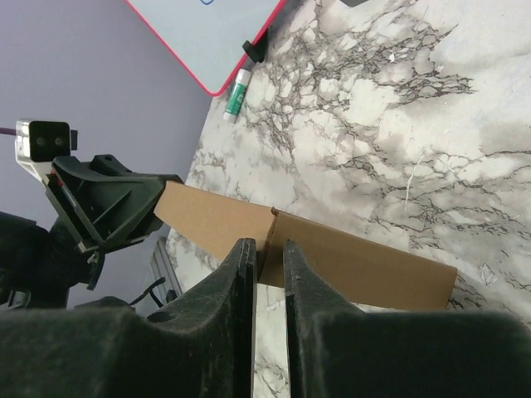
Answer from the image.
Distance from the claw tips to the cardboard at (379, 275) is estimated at 6.2 centimetres.
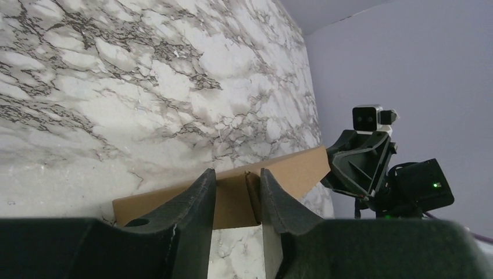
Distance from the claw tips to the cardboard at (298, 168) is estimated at 7.7 centimetres.
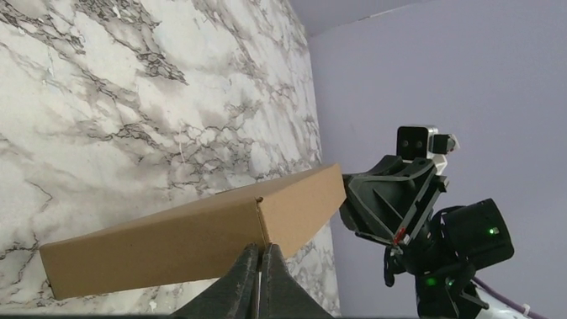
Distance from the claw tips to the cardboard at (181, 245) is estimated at 3.7 centimetres.
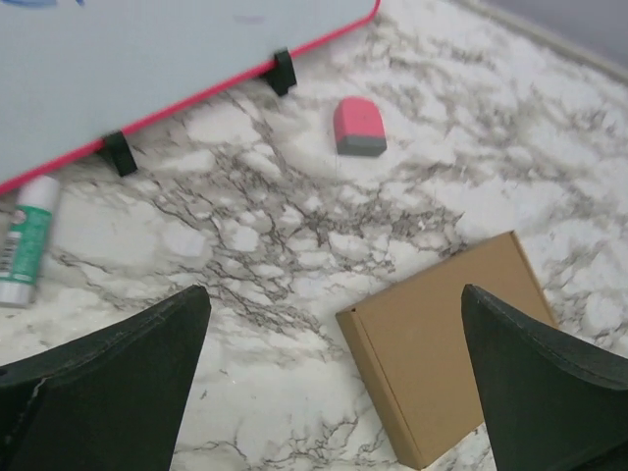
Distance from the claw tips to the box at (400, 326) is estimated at 20.1 centimetres.
